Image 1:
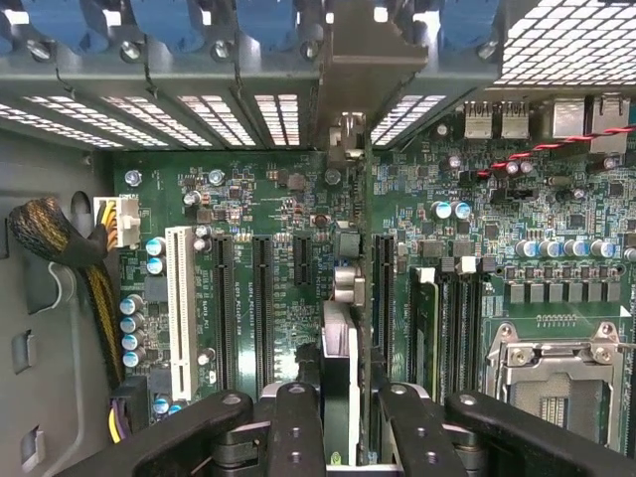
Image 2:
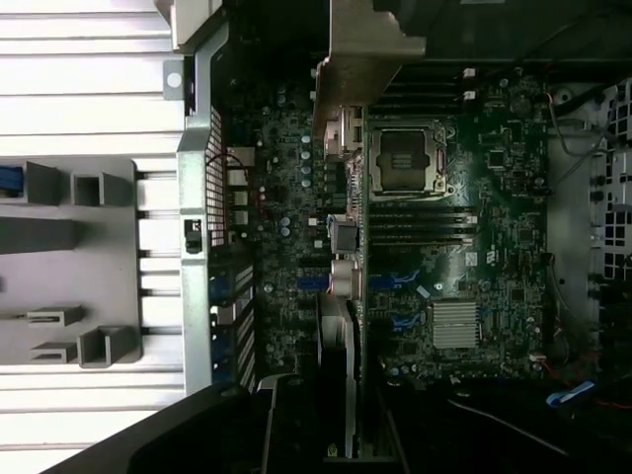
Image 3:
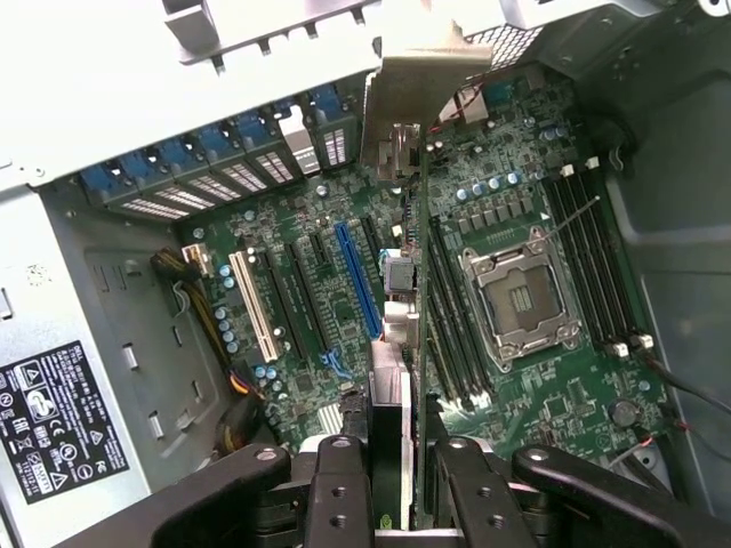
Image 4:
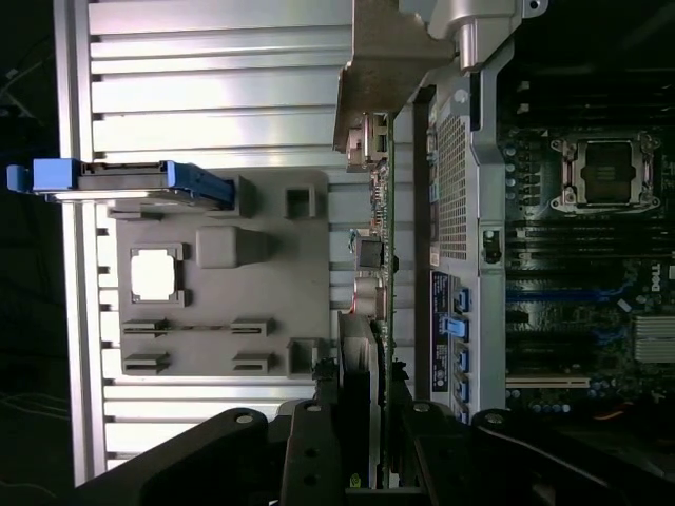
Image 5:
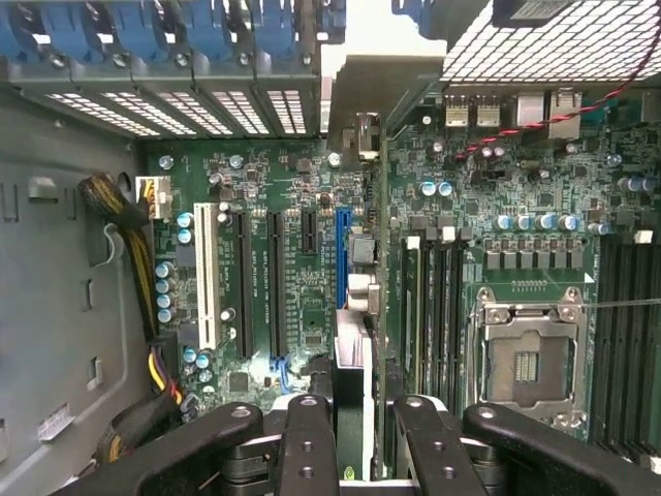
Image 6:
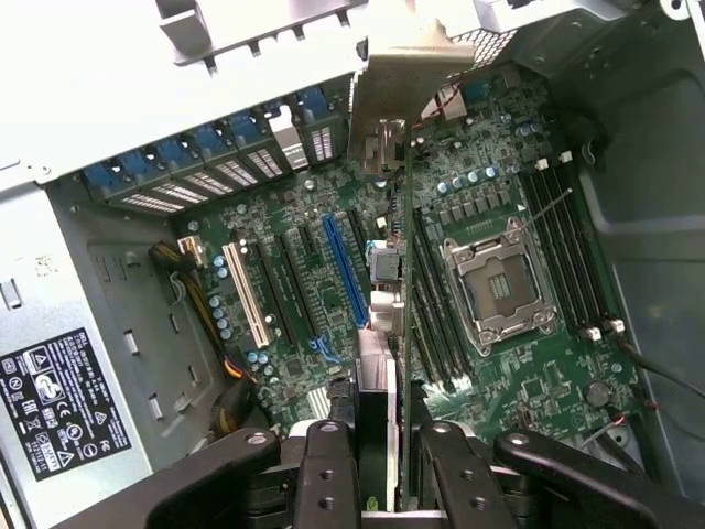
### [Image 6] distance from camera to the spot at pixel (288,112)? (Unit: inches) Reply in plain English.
The spot at pixel (288,112) sits about 9.6 inches away.

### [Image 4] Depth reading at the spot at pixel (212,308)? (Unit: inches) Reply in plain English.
Maybe 16.7 inches.

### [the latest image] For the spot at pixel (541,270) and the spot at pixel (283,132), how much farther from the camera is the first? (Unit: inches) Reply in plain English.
Around 4.4 inches deeper.

